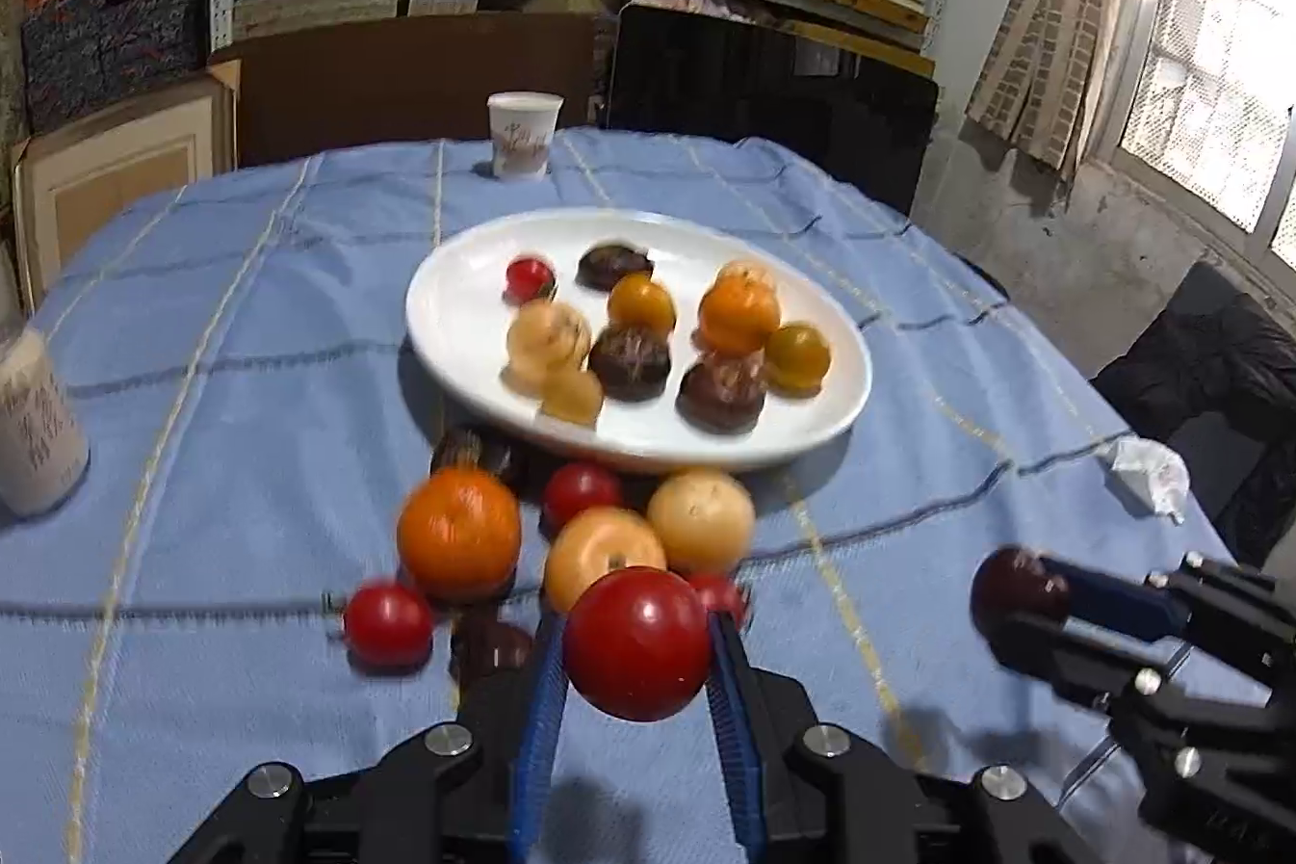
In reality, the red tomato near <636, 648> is one inch wide.
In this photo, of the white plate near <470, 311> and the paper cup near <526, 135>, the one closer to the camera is the white plate.
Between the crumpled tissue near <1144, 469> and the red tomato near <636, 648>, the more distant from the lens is the crumpled tissue.
